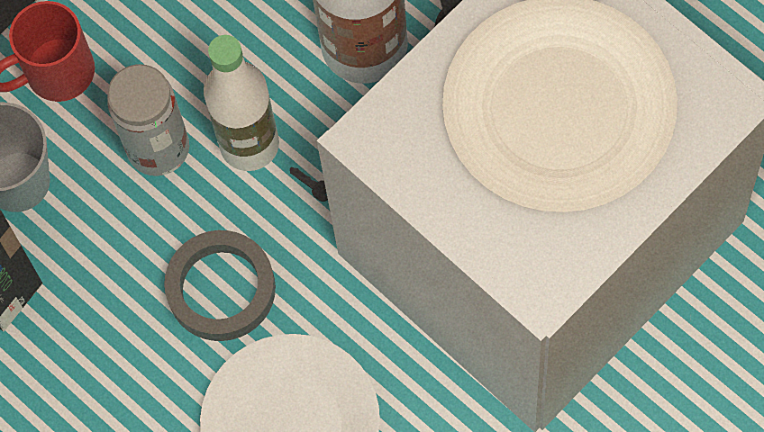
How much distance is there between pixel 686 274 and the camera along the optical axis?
2278mm

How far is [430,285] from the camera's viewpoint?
2.134 metres

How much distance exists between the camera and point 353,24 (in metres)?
2.258

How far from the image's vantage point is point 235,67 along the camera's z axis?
2.167 m

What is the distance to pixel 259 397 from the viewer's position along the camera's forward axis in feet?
7.488

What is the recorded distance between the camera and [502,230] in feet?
6.605

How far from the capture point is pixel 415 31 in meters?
2.410

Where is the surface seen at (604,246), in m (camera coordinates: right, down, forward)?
(0.187, 0.025, 2.004)

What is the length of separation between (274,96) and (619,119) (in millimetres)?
473

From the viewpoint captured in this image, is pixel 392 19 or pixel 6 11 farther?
pixel 6 11

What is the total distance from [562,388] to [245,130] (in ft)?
1.276

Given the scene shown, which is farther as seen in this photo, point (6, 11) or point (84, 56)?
point (6, 11)

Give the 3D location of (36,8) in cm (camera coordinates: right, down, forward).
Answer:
(-34.1, -20.5, 234.6)

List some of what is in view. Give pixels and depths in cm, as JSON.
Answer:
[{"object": "bottle", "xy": [240, 107], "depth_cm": 222.5}, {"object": "plate", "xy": [559, 103], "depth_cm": 204.6}]

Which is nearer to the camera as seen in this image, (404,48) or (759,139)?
(759,139)

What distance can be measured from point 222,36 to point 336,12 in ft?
0.428

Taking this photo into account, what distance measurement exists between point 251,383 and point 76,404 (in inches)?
6.74

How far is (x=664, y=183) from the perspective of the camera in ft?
6.631
